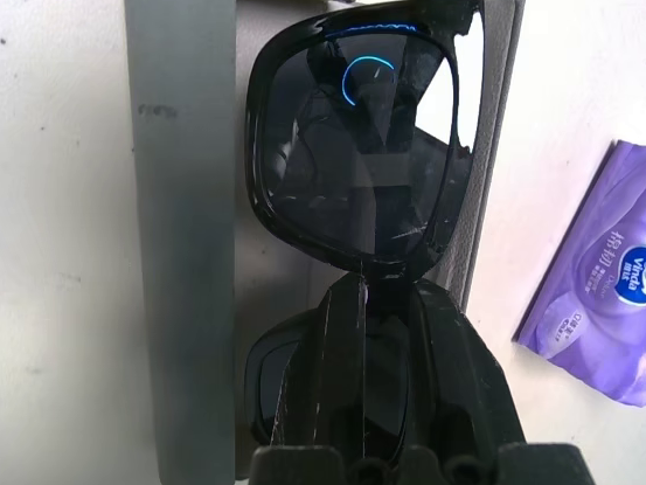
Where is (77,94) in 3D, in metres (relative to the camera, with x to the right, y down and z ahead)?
(-0.060, -0.036, 0.115)

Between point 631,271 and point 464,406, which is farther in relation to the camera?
point 631,271

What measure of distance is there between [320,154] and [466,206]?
0.041 metres

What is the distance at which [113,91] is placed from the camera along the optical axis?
0.118m

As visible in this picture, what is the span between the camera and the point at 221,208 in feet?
0.382

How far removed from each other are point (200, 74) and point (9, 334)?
0.284 feet

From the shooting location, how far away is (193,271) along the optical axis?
0.119 m

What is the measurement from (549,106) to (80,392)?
0.695ft

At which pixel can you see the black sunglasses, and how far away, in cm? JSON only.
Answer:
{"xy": [360, 149], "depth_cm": 11.2}

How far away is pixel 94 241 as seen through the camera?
0.127 meters

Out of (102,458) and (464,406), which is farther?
(102,458)

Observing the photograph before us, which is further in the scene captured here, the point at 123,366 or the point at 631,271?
the point at 631,271

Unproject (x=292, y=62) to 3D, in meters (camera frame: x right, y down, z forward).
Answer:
(-0.007, -0.041, 0.106)

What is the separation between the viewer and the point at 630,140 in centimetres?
24.1

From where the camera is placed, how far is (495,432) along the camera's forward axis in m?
0.073

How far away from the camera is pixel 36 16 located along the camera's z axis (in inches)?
4.18

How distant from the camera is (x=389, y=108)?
0.108 meters

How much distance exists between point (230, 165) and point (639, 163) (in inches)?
8.01
